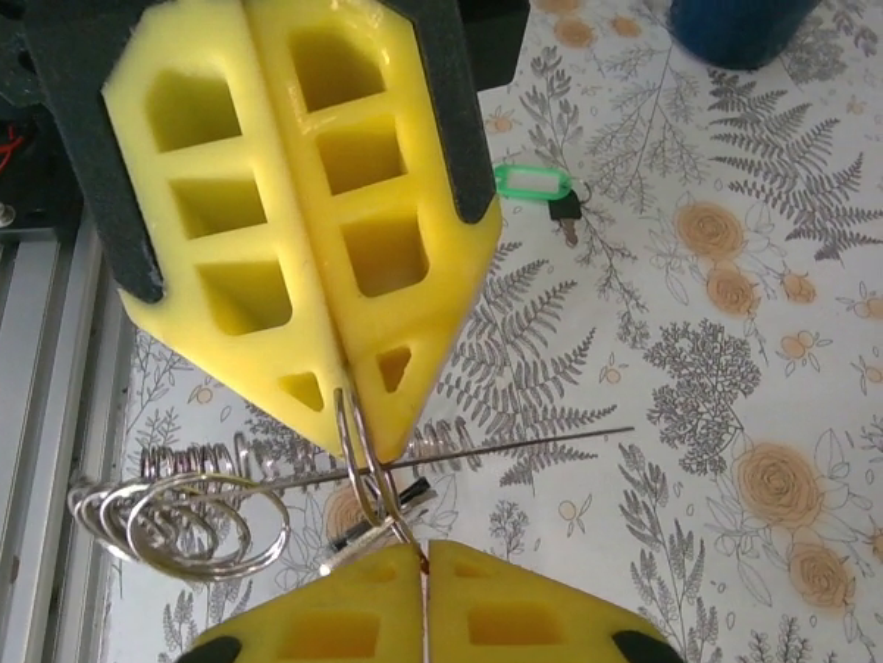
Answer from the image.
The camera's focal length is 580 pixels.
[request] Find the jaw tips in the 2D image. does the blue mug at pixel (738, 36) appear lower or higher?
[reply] In the 2D image, the blue mug at pixel (738, 36) appears higher than the jaw tips.
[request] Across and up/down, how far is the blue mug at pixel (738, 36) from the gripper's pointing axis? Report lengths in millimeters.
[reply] It's 208 millimeters to the right and 102 millimeters up in the gripper's frame.
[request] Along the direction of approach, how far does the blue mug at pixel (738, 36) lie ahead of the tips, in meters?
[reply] Estimated 0.345 meters.
